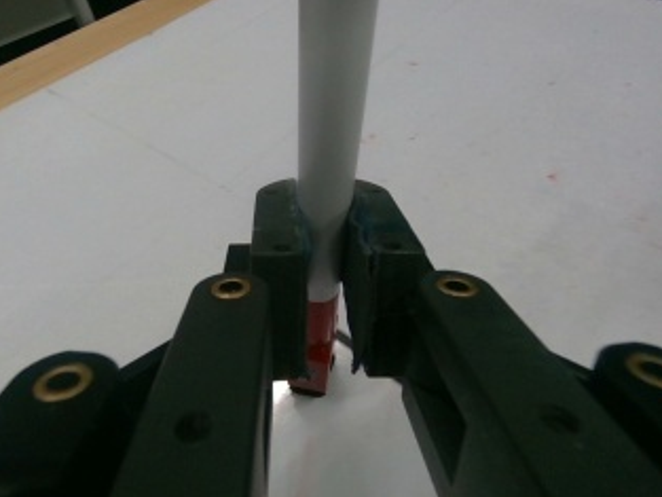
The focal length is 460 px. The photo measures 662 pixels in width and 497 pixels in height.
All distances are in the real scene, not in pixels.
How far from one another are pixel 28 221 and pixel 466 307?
7.63 inches

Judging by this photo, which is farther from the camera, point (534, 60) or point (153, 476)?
point (534, 60)

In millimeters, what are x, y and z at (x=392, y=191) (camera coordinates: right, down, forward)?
(25, -24, 197)

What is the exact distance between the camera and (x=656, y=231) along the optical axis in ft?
0.590

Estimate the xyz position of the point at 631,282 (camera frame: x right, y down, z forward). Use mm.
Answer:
(102, 12, 165)

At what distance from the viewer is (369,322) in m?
0.081

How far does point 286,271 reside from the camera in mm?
77

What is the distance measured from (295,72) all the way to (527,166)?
0.136 m

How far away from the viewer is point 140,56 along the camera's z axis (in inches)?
11.05

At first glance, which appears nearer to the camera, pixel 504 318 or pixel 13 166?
pixel 504 318

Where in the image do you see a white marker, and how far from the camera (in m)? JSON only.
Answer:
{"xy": [333, 100], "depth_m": 0.070}

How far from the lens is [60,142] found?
0.224 meters

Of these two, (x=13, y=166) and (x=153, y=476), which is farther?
(x=13, y=166)

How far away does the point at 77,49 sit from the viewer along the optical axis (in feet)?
1.032

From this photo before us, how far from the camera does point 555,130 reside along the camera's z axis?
0.222 m

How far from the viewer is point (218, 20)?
0.309m

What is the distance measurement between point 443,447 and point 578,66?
10.03 inches

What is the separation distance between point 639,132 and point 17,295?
10.73 inches
